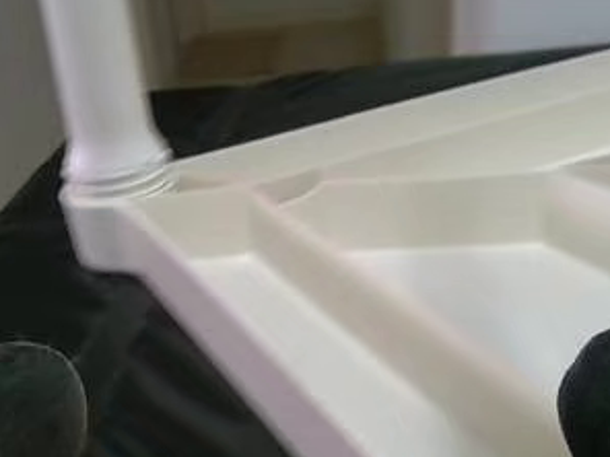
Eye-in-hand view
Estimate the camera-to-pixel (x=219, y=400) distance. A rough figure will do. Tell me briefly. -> It's 29 centimetres away.
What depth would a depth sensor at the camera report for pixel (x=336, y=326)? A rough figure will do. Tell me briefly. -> It's roughly 30 centimetres from the lens.
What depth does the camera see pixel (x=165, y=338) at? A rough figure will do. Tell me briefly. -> 33 centimetres, roughly.
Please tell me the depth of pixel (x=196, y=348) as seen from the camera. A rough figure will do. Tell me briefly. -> Somewhere near 32 centimetres.
